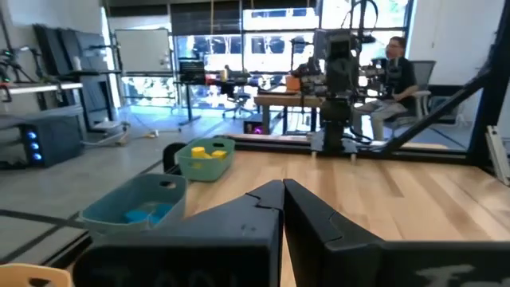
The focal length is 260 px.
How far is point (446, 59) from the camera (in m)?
3.760
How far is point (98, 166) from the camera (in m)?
2.898
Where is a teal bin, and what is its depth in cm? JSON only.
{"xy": [153, 191], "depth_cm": 47.6}
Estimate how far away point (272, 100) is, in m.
2.011
